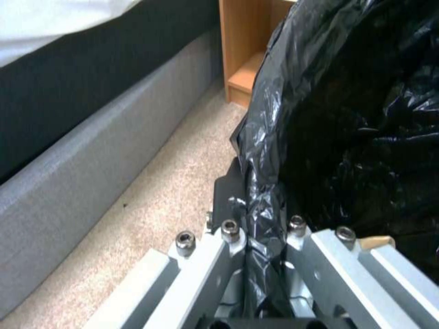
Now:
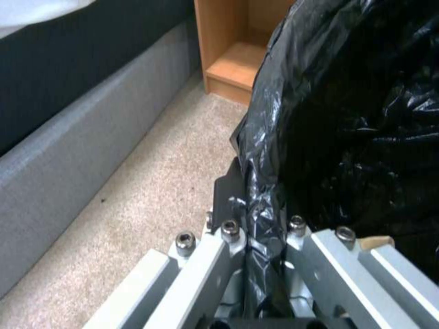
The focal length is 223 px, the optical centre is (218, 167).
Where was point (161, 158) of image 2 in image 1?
[182, 166]
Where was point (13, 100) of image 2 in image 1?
[48, 105]
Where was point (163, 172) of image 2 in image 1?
[184, 180]
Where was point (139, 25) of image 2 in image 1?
[166, 34]
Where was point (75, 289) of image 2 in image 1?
[98, 293]
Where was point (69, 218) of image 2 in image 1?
[92, 221]
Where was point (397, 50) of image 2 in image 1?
moved
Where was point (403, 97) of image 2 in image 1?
moved
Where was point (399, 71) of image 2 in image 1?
moved
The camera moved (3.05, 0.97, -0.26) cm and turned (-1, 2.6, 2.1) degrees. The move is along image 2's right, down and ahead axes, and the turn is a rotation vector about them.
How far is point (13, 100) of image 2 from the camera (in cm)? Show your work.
Same point in image 1: (48, 105)
Lens distortion: small, but non-square pixels can throw off triangulation
Depth: about 37.9 cm
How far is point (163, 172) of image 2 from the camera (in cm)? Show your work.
Same point in image 1: (184, 180)
Lens distortion: small
Without the rotation = (184, 180) rotated by (1, -2.6, -2.1) degrees = (174, 178)
Shift in x = 174 - 163 = 11 px
Pixels from centre = 174 - 218 = -44 px
Depth = (focal length * move right - pixels from centre * move ahead) / shift = (223 * 3.05 - (-44) * (-0.26)) / 11 = (680.15 - 11.44) / 11 = 668.71 / 11 = 60.8 cm
